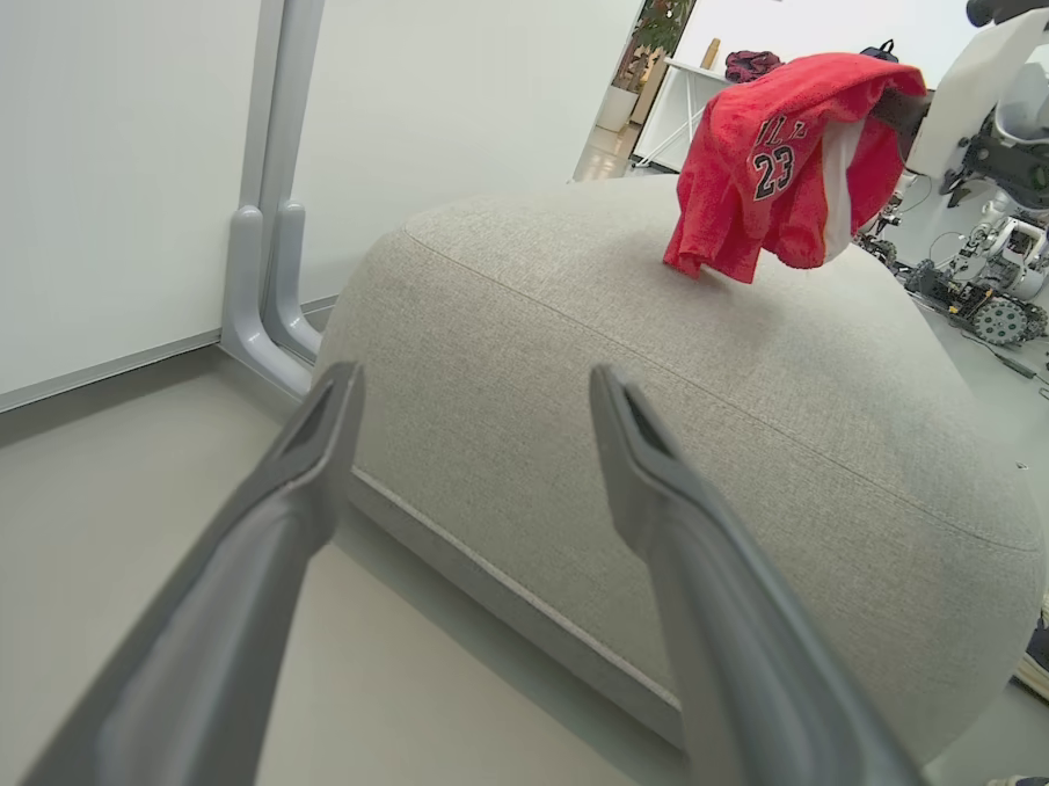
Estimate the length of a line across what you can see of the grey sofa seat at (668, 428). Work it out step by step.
Actual size ≈ 53.8 cm
Opposite edges: (387, 233), (1014, 668)
Size in the image = √((1014 − 387)² + (668 − 233)²) = 763 px
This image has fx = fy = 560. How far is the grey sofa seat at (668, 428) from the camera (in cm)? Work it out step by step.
Distance = focal length × actual size / size in the image = 560 × 53.8 / 763 = 39.5 cm
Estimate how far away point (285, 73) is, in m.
0.601
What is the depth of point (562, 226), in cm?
50.9
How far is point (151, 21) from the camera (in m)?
0.470
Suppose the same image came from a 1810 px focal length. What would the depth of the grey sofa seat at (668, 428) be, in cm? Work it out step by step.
Distance = focal length × actual size / size in the image = 1810 × 53.8 / 763 = 127.6 cm
